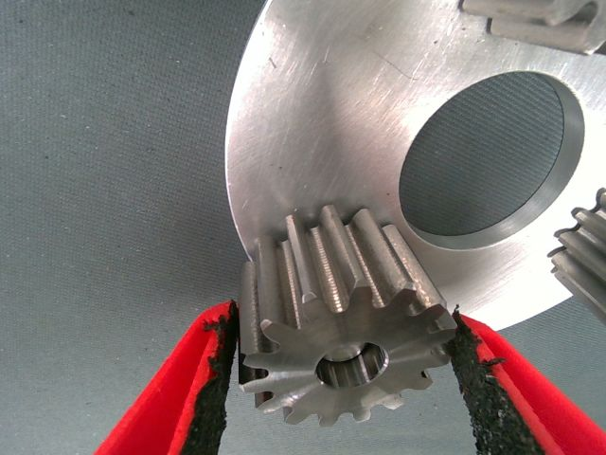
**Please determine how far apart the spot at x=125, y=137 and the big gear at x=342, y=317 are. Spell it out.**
Seven centimetres

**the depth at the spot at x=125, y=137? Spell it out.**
Nine centimetres

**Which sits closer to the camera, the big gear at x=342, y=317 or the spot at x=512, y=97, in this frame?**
The big gear at x=342, y=317

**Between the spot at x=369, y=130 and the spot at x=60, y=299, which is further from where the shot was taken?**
The spot at x=60, y=299

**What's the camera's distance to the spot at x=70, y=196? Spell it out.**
Nine centimetres

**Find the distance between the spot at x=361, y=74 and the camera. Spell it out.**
Eight centimetres

